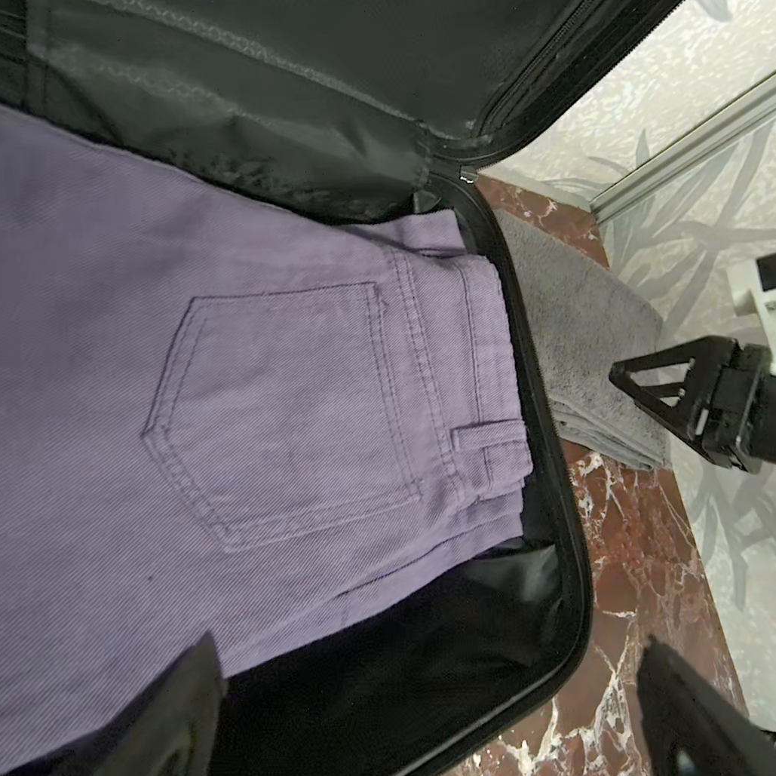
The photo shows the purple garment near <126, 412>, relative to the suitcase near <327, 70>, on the left.
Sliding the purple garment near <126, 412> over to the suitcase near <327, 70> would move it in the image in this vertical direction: up.
